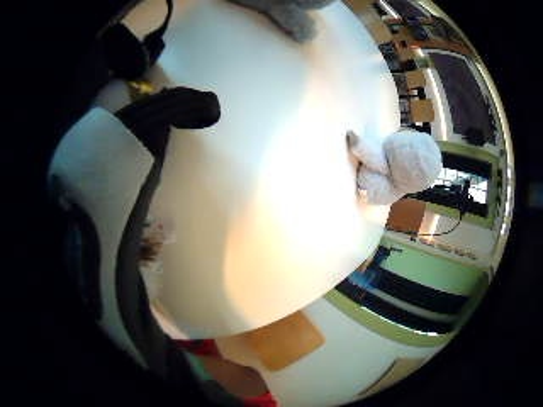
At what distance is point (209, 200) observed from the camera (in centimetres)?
7.3

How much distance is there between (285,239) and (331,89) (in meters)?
0.165

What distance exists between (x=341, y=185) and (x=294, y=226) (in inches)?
3.10

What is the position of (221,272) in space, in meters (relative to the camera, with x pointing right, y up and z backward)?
(-0.042, -0.059, -0.085)

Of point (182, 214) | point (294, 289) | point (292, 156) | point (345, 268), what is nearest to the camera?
point (182, 214)

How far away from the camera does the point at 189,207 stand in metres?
0.067

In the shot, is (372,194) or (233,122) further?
(372,194)

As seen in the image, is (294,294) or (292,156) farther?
(294,294)

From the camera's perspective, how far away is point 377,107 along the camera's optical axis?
0.169 m

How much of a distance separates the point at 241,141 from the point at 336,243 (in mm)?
176

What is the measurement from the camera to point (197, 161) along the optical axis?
0.065m

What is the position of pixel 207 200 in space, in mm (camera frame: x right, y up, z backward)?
(-41, -3, -72)

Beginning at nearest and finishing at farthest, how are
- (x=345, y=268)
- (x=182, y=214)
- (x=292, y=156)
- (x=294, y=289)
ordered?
(x=182, y=214) → (x=292, y=156) → (x=294, y=289) → (x=345, y=268)

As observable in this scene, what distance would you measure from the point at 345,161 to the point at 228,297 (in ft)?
0.617

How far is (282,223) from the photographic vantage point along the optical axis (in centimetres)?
10.6

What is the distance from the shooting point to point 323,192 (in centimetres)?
12.6

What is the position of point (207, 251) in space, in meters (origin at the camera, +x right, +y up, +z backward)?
(-0.047, -0.039, -0.078)

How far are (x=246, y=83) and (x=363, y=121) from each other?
6.81 inches

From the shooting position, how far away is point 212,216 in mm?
76

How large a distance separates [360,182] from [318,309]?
99.7 centimetres

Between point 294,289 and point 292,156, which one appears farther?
point 294,289

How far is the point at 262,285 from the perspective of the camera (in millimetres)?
109

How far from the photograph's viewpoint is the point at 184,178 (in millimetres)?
63
